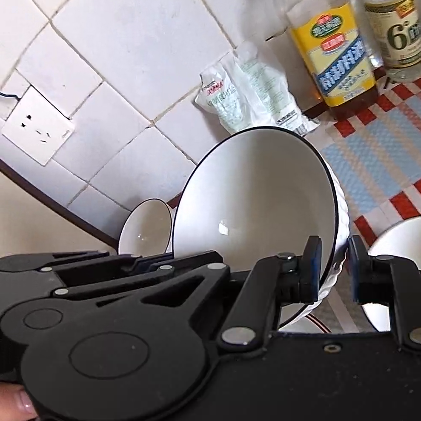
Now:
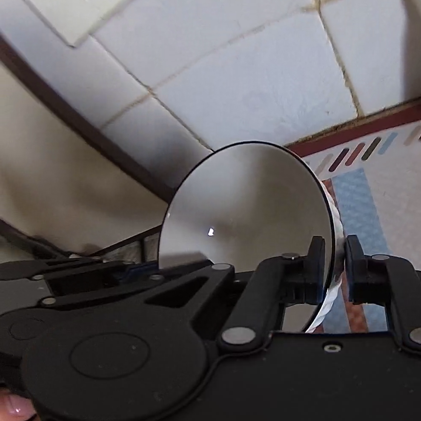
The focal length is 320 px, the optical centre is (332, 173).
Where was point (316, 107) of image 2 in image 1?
[177, 174]
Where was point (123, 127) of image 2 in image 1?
[78, 205]
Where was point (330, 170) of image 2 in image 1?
hidden
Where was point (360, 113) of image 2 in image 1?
hidden
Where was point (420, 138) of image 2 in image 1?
hidden
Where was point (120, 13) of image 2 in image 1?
[64, 147]
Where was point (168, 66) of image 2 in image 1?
[93, 169]
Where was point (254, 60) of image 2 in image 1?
[133, 157]
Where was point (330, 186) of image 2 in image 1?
hidden
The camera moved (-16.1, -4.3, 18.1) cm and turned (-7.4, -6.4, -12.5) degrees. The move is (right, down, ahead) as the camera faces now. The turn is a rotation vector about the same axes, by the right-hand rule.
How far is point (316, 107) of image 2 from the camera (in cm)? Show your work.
Same point in image 1: (177, 174)
Lens distortion: too large to triangulate
Depth by eye ~ 28.7 cm
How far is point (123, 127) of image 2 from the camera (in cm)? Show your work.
Same point in image 1: (78, 205)
Lens distortion: too large to triangulate
Depth by eye ~ 24.5 cm
